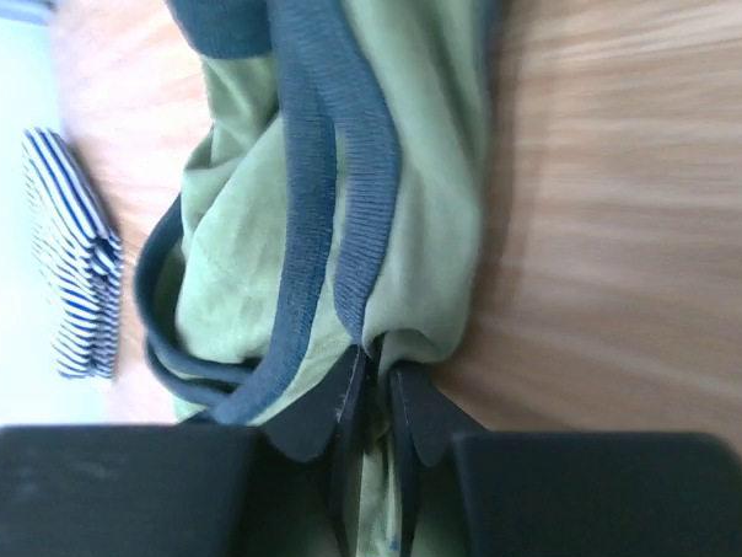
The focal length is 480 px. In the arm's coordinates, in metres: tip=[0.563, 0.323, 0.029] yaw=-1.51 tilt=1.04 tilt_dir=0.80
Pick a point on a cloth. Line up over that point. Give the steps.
Cloth: pixel (78, 248)
Where the gripper would land: (388, 349)
Offset right in the image ≈ -0.328 m
Offset up in the image ≈ 0.010 m
Image right, in the arm's axes = (cos(yaw), sin(yaw)) = (cos(-1.51), sin(-1.51)) = (0.061, -0.998)
Image up, in the arm's axes = (-sin(yaw), cos(yaw)) = (0.998, 0.061)
Move = offset right × image right + offset up × image up = -0.328 × (0.061, -0.998) + 0.010 × (0.998, 0.061) = (-0.010, 0.328) m
Target = tip + move = (0.563, 0.323) + (-0.010, 0.328) = (0.553, 0.651) m
Length of the move = √((-0.010)² + 0.328²) = 0.328 m
Lined up to begin with (within 0.02 m)? 0.328 ≥ 0.02, so no
